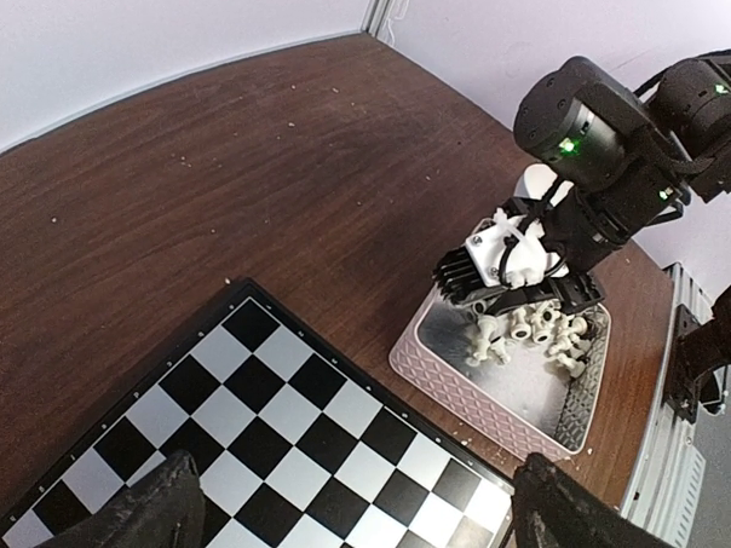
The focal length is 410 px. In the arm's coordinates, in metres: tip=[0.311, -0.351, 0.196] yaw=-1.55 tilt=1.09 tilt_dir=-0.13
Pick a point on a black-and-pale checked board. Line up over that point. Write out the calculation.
Black-and-pale checked board: pixel (293, 436)
Where the gripper would land: (287, 510)
Offset right in the image ≈ 0.001 m
Offset up in the image ≈ 0.050 m
Image right, in the arm's axes = (cos(yaw), sin(yaw)) = (cos(-1.55), sin(-1.55)) = (0.021, -1.000)
Image up, in the arm's axes = (-sin(yaw), cos(yaw)) = (1.000, 0.021)
Move = offset right × image right + offset up × image up = 0.001 × (0.021, -1.000) + 0.050 × (1.000, 0.021) = (0.050, 0.000) m
Goal = tip + move = (0.311, -0.351) + (0.050, 0.000) = (0.361, -0.351) m
Length of the move = √(0.050² + 0.000²) = 0.050 m
Lined up before moving (within 0.02 m)? 0.050 ≥ 0.02, so no
